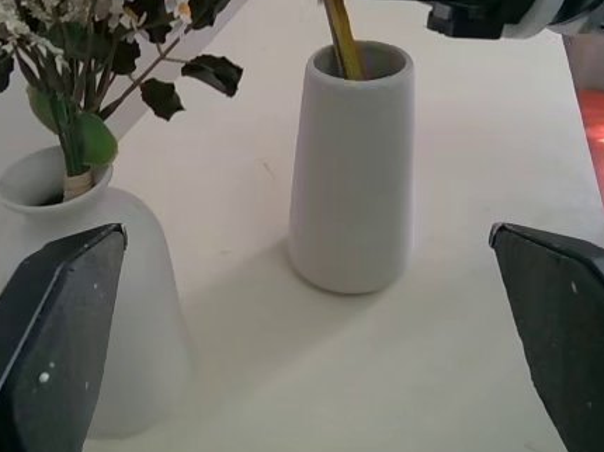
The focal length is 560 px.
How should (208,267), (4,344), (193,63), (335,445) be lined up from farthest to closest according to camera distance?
(208,267) > (335,445) > (193,63) > (4,344)

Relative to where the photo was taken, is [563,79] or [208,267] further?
[563,79]

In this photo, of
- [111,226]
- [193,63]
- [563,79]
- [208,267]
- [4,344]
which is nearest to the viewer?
[4,344]

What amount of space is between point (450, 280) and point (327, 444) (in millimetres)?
134

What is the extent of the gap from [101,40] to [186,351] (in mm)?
172

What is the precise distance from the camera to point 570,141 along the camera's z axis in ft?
1.557

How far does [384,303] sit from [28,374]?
29.5 cm

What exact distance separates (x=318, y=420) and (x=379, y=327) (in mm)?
69

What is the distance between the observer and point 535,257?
9.1 cm

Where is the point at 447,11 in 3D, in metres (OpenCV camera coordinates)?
(0.077, -0.115, 0.298)

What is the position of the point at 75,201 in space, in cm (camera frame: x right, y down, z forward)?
(-8.6, -0.9, 20.4)

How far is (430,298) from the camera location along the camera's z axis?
1.131ft

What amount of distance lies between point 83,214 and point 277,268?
6.69 inches

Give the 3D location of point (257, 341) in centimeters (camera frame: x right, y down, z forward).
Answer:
(-2.6, 6.7, 32.2)

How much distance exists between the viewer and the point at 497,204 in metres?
0.410

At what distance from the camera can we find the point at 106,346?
8.8 centimetres

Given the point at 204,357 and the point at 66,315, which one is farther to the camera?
the point at 204,357

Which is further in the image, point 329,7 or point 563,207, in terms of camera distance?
point 563,207

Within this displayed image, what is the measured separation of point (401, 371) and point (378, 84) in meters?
0.153

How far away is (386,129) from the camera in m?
0.282

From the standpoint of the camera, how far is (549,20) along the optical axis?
0.951ft

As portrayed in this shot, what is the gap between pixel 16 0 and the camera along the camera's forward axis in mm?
170

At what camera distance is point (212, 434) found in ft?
0.919
